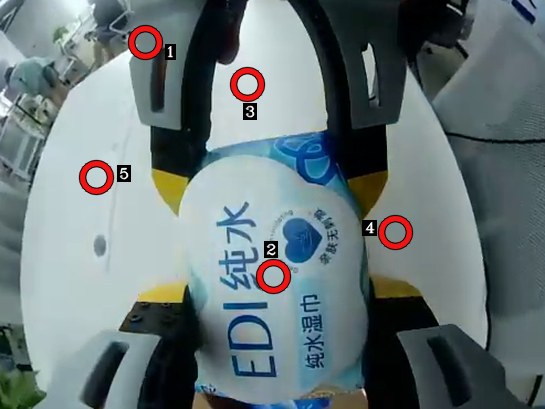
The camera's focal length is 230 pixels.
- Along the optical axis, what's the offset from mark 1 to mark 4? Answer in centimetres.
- 18.8 cm
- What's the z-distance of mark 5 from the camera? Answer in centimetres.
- 40.5 cm
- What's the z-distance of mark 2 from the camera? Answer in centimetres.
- 8.5 cm
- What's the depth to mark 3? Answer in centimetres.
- 37.3 cm
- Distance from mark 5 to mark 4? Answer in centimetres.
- 55.8 cm
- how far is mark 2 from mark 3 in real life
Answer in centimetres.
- 37.6 cm
